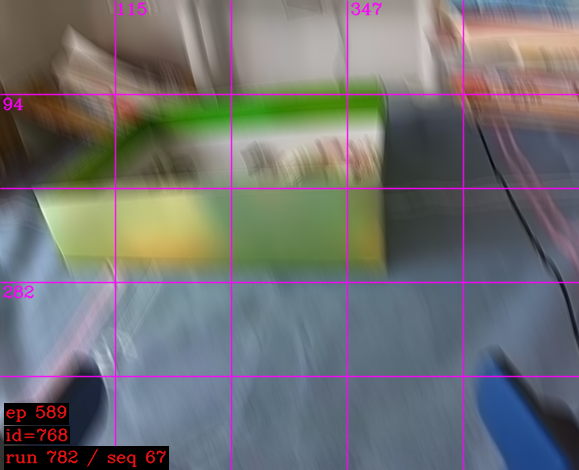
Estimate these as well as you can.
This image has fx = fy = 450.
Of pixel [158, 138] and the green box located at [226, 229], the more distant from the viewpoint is pixel [158, 138].
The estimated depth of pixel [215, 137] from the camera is 0.489 meters.
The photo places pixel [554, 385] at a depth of 0.198 meters.
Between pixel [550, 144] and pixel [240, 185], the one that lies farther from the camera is pixel [550, 144].
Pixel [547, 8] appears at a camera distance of 0.363 meters.
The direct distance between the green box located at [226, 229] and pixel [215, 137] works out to 0.215 meters.
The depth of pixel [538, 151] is 0.405 meters.
